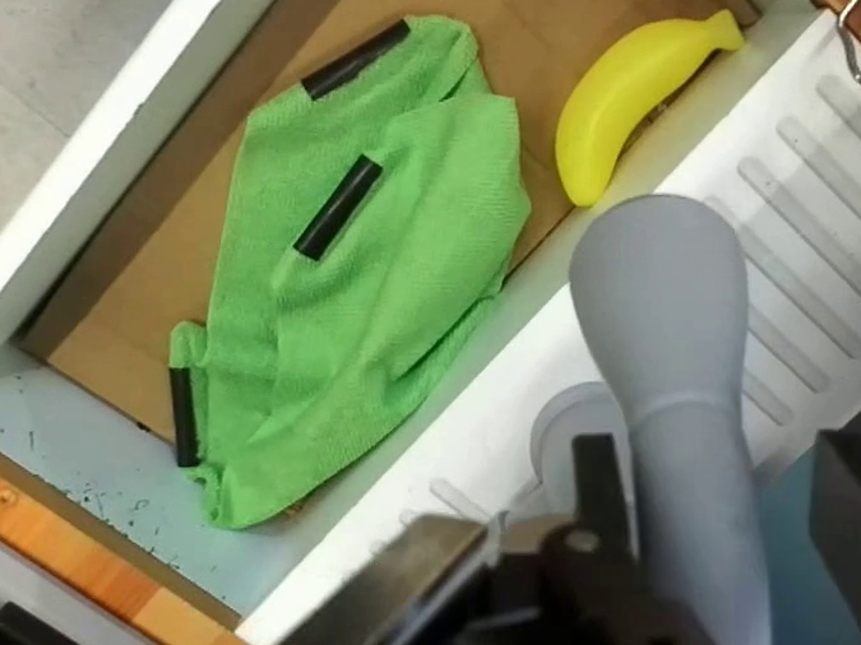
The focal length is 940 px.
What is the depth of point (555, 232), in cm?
43.3
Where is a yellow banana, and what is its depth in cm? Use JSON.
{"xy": [648, 64], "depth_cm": 38.7}
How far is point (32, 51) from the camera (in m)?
0.850
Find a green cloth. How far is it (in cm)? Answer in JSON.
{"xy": [324, 348], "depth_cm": 42.1}
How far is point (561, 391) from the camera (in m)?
0.359
